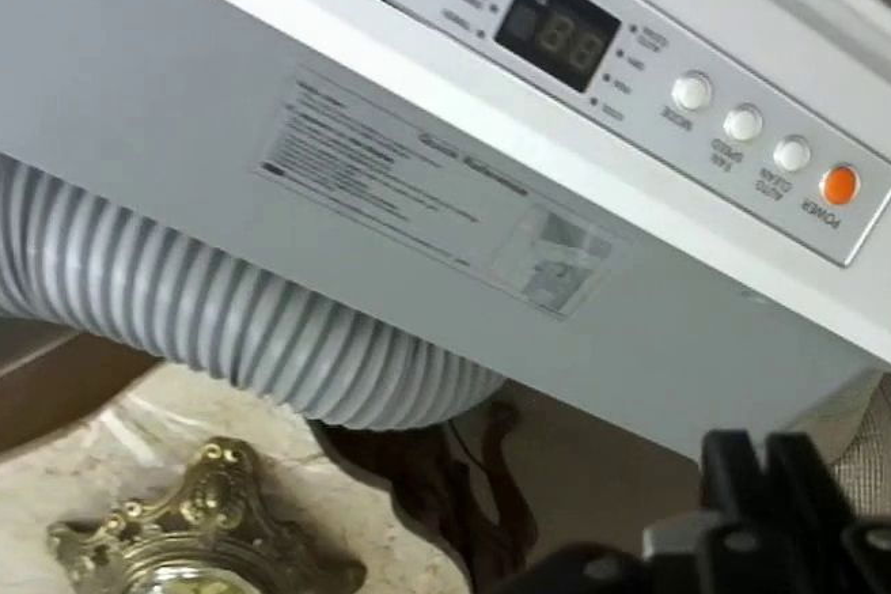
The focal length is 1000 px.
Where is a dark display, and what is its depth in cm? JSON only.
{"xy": [557, 29], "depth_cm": 36.7}
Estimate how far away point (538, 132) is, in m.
0.380
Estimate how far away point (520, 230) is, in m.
0.433
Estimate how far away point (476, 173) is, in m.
0.409
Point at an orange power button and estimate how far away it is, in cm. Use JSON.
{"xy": [838, 186], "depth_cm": 41.6}
